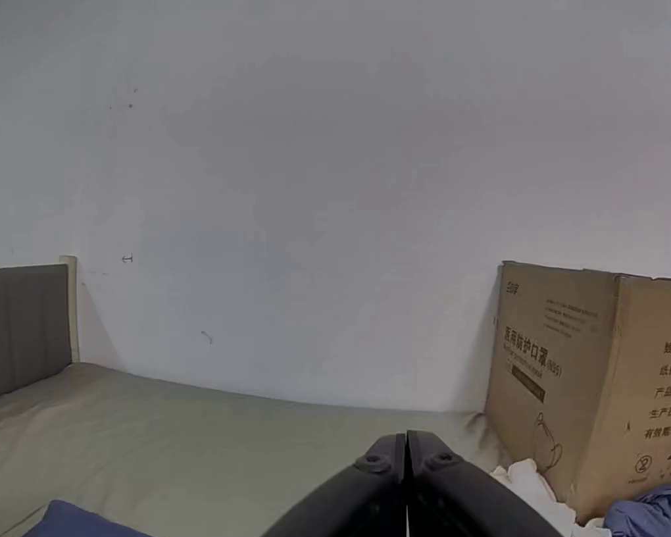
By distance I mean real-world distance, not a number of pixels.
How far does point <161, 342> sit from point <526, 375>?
Around 114.0 cm.
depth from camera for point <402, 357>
Approximately 111.8 cm.
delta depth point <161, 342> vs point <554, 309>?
by 51.7 cm
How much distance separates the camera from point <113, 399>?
Point <113, 399> sits about 95.9 cm away.
